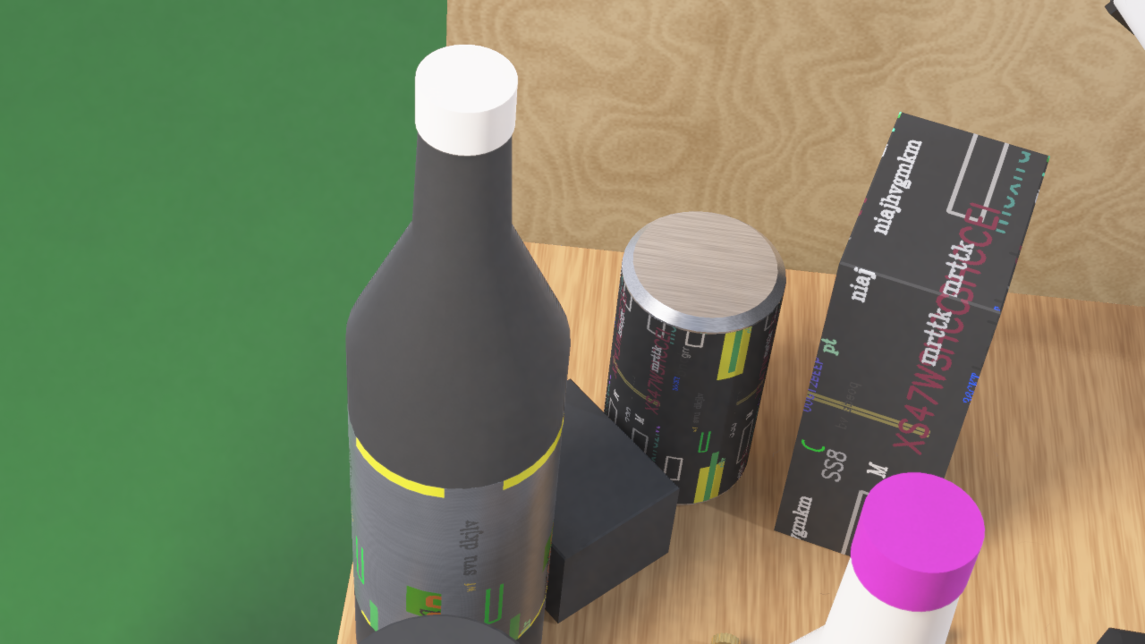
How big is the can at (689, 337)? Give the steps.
True span ≈ 11.2 cm
Endpoints: (661, 469), (716, 214)
Apparent span = √((716 - 661)² + (469 - 214)²) = 261 px
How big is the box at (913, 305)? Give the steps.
True span ≈ 19.1 cm
Endpoints: (837, 552), (968, 132)
Apparent span = √((968 - 837)² + (552 - 132)²) = 440 px
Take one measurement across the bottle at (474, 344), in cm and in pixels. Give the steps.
True span ≈ 7.5 cm
Endpoints: (345, 344), (570, 344)
Apparent span = 570 - 345 = 225 px
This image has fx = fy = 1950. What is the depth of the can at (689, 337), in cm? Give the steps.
Distance from the camera = focal length · true span / apparent span = 1950 · 11.2 / 261 = 83.7 cm
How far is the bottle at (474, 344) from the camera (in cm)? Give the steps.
Distance from the camera = focal length · true span / apparent span = 1950 · 7.5 / 225 = 65.0 cm
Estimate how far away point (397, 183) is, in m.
1.948
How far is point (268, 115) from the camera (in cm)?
200.1
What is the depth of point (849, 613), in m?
0.494
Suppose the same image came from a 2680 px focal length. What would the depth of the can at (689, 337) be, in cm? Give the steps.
Distance from the camera = focal length · true span / apparent span = 2680 · 11.2 / 261 = 115.0 cm
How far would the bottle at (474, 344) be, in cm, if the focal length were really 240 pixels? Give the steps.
Distance from the camera = focal length · true span / apparent span = 240 · 7.5 / 225 = 8.0 cm
